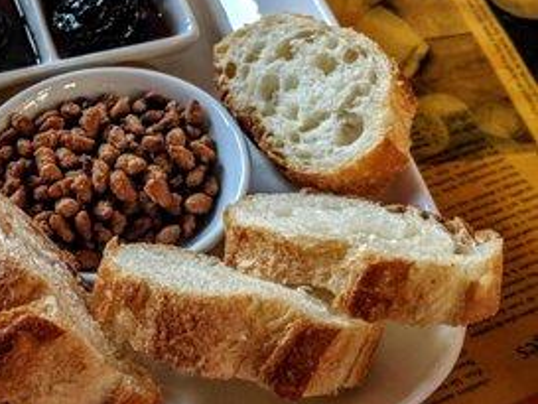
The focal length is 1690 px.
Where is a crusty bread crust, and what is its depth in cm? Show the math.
Position in the image: (233, 334)
Endpoints: (93, 298), (369, 365)
Apparent span = √((369 − 93)² + (365 − 298)²) = 284 px
Actual span ≈ 8.9 cm
Depth = focal length × actual span / apparent span = 1690 × 8.9 / 284 = 53.0 cm
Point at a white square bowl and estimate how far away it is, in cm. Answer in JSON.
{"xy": [32, 10], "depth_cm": 67.6}
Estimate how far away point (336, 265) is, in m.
0.542
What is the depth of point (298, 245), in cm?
54.4
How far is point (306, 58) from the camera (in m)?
0.629
